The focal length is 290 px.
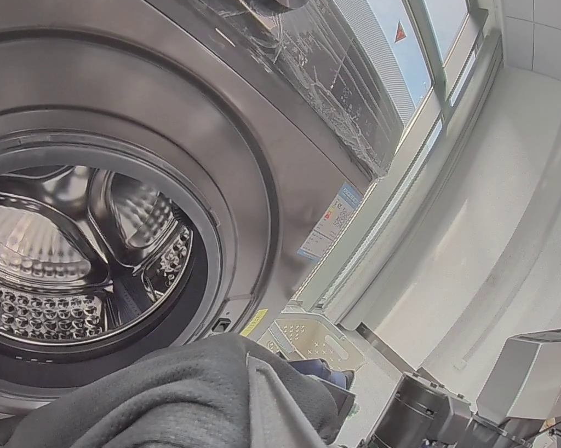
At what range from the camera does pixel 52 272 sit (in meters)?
0.438

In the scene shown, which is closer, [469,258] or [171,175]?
[171,175]

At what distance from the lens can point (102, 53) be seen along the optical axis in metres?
0.143

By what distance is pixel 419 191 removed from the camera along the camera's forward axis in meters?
2.119

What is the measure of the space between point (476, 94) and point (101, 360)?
2.786m

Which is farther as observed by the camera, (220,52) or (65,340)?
(65,340)

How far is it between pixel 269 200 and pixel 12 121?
24.0cm

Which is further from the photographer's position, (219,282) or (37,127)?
(219,282)

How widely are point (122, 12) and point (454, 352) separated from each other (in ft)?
9.091

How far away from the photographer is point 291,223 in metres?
0.340

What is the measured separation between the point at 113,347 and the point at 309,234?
31.5 centimetres

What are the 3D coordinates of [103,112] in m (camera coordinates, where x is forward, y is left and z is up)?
(0.166, 0.122, 0.079)

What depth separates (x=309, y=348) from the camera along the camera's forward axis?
3.473 feet

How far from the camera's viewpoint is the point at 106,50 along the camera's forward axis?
143 millimetres

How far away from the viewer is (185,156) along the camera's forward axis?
8.85 inches

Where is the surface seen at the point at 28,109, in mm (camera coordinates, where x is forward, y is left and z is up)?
(130, 160, 75)

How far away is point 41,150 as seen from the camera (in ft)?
0.467

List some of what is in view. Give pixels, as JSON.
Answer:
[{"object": "windows", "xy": [410, 1]}]
